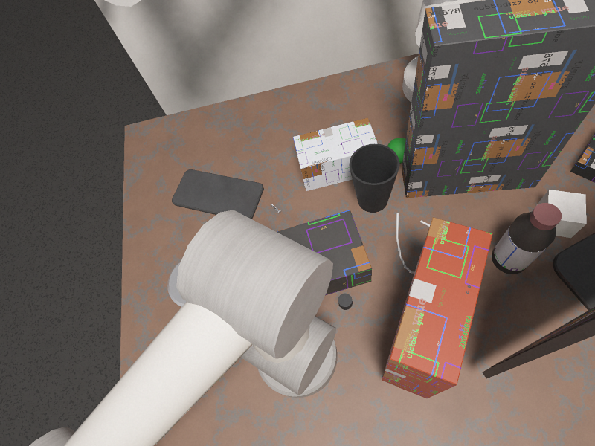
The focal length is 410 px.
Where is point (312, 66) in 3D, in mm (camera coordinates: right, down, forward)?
(39, -424, 1113)

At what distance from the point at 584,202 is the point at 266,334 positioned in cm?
52.6

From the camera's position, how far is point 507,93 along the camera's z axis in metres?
0.463

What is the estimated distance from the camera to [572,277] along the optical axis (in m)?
0.570

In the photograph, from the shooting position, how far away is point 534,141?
1.780 ft

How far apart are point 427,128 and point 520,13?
153 millimetres

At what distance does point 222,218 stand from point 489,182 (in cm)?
47.6

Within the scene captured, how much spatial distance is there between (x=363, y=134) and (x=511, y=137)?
212 mm

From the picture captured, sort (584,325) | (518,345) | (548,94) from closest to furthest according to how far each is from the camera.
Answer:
(584,325), (548,94), (518,345)

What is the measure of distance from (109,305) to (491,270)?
1428 mm

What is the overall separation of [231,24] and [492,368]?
888mm

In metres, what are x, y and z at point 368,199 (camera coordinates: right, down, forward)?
(0.108, -0.036, 0.623)

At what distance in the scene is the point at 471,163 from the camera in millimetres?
585

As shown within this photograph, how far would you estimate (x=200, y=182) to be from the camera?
0.735m

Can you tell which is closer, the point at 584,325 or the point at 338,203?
the point at 584,325

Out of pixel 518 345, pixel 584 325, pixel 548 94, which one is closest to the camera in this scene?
pixel 584 325

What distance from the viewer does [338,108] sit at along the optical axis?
776mm

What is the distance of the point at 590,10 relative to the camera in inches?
15.56

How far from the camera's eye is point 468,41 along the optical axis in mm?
400

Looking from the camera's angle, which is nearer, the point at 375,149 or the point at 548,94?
the point at 548,94

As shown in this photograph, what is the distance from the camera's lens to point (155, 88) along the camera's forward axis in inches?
42.56

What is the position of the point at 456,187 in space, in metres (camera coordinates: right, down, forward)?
(0.249, -0.055, 0.644)

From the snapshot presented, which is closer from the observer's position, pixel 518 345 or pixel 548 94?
pixel 548 94
